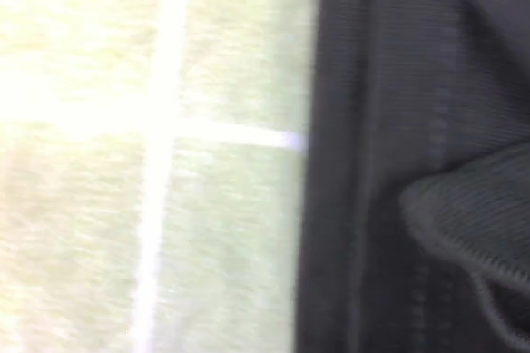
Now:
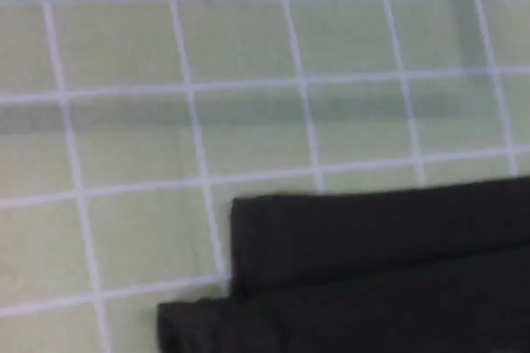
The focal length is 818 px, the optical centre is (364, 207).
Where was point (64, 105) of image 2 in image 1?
out of view
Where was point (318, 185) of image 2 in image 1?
out of view
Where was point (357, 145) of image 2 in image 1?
out of view
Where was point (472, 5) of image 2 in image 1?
out of view
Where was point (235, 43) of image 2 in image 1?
out of view
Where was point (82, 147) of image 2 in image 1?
out of view
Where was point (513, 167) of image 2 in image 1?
out of view
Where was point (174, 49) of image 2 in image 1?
out of view
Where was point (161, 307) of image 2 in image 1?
out of view
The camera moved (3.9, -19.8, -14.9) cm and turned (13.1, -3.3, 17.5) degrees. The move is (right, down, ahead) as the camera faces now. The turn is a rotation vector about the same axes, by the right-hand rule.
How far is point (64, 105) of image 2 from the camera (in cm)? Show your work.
Match in image 1: out of view, so can't triangulate
Depth by eye ≈ 30.5 cm
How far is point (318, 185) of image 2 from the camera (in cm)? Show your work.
Match in image 1: out of view, so can't triangulate
Depth by eye ≈ 33.7 cm
